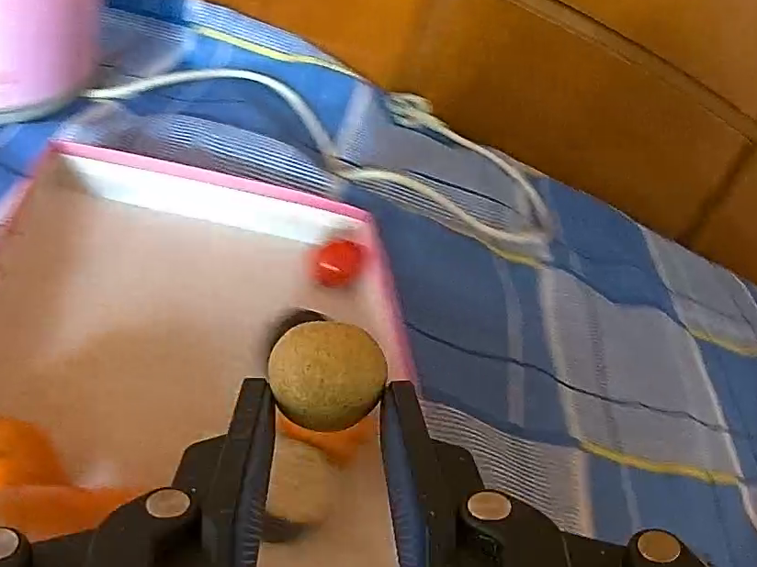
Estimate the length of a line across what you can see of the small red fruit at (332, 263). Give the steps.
True span ≈ 3.0 cm
Endpoints: (310, 263), (366, 263)
Span in pixels = 366 − 310 = 56 px
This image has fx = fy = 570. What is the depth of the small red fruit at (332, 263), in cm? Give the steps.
Distance from the camera = focal length × true span / span in pixels = 570 × 3.0 / 56 = 30.5 cm
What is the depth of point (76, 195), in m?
0.287
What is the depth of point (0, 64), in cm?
29.2
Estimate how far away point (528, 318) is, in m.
0.353
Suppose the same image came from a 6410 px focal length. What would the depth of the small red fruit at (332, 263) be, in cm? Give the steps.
Distance from the camera = focal length × true span / span in pixels = 6410 × 3.0 / 56 = 343.4 cm
